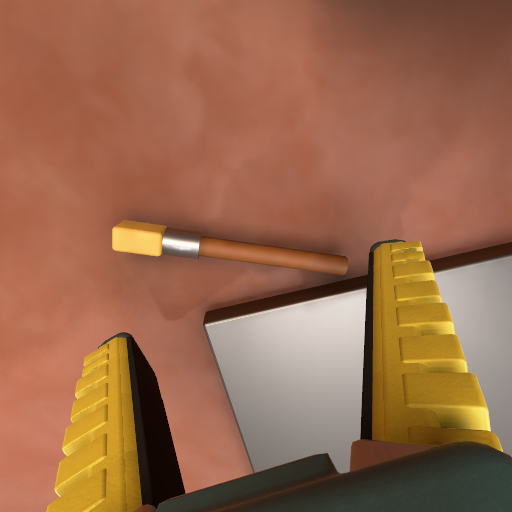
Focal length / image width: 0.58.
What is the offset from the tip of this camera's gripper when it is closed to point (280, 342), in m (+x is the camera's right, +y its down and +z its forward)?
(0.014, 0.021, 0.032)

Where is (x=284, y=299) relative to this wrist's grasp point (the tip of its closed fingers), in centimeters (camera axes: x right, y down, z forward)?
(1.5, -0.3, 2.9)

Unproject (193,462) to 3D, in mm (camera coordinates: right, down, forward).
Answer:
(-44, 146, 218)

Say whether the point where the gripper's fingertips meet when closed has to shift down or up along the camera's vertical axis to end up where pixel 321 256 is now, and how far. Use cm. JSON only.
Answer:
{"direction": "up", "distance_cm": 2.6}

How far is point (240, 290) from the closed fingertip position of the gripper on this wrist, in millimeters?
37

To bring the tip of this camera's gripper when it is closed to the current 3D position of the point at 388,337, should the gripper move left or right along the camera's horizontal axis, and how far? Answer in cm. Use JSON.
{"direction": "right", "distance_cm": 3.3}

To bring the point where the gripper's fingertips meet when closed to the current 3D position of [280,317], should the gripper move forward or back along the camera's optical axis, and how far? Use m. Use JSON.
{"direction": "forward", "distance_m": 0.026}

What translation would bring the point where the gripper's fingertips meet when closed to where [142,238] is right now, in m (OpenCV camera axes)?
(-0.052, -0.035, 0.004)

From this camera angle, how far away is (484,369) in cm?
18.4

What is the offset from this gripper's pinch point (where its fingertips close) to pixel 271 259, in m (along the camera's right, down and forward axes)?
(0.008, -0.025, 0.015)

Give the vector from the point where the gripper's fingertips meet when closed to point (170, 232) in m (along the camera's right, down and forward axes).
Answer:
(-0.041, -0.038, 0.009)

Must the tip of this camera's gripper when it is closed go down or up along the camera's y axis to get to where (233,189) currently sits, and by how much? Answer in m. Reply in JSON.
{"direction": "up", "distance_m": 0.060}

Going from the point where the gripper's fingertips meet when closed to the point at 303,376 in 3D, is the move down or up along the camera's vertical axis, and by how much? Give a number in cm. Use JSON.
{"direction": "down", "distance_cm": 4.3}

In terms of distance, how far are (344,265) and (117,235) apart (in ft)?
0.362

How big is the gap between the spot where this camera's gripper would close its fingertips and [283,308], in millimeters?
29

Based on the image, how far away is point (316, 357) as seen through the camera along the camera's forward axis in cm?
17.5

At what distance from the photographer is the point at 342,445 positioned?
20.0 centimetres

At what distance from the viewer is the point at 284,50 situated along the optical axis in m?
0.134
